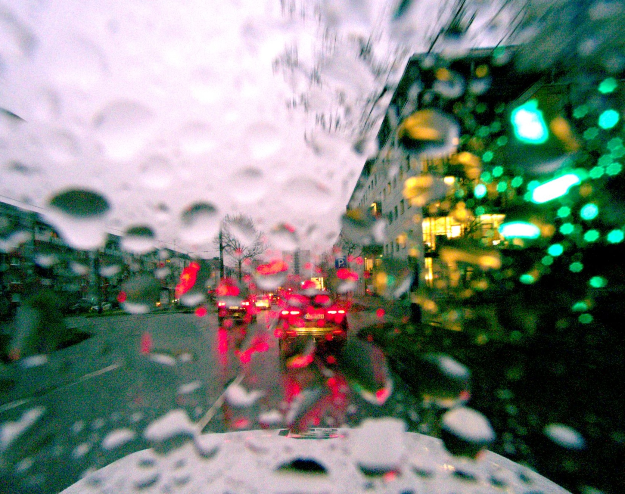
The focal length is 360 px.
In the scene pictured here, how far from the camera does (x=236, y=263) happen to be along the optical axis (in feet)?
142

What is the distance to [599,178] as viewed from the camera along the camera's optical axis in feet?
13.6

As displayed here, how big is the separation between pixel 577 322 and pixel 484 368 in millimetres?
9123

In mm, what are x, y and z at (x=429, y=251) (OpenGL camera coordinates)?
(10172, -532, -32208)

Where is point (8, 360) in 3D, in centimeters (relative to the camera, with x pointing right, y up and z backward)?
(-718, -264, -809)

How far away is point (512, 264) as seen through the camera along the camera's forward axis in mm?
31914

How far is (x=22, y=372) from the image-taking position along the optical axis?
711 cm

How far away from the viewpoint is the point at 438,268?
1256 inches

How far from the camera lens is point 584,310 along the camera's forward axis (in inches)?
583

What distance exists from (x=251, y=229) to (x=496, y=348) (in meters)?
39.0

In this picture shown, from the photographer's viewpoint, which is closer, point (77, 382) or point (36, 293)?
point (77, 382)

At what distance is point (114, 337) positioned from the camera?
13.1 meters

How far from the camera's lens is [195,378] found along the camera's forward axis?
6.51 metres

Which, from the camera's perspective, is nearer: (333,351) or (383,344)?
(333,351)

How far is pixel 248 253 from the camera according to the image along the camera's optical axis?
140ft

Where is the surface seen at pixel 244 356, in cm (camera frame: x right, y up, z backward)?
(-168, -264, -857)

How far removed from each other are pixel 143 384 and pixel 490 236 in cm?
3229

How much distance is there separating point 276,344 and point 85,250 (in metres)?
74.4

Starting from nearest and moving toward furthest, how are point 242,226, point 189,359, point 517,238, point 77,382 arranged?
point 77,382, point 189,359, point 517,238, point 242,226

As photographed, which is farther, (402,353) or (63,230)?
(63,230)

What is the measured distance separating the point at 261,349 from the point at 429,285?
26.1 meters

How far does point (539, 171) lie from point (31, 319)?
4805 centimetres

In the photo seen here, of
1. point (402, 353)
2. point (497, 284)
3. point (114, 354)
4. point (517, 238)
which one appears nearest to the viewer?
point (402, 353)
